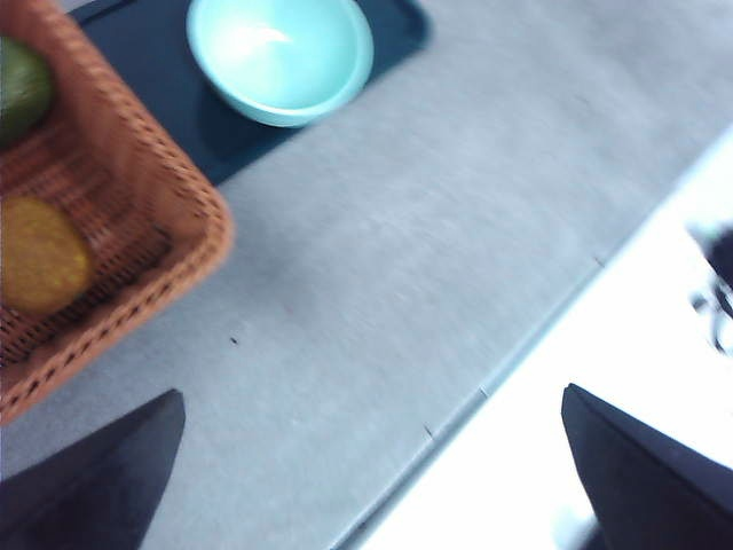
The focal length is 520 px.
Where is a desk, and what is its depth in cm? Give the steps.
Position in the image: (458, 228)
Edges: (280, 147), (502, 361)
Span in pixels = sqrt((502 - 280)^2 + (361 - 147)^2) = 308 px
True span ≈ 24.5 cm
Distance = focal length * true span / span in pixels = 520 * 24.5 / 308 = 41.4 cm
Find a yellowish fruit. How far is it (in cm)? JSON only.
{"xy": [41, 254], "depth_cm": 29.4}
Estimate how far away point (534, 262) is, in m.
0.446
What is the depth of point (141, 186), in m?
0.344
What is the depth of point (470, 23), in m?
0.488
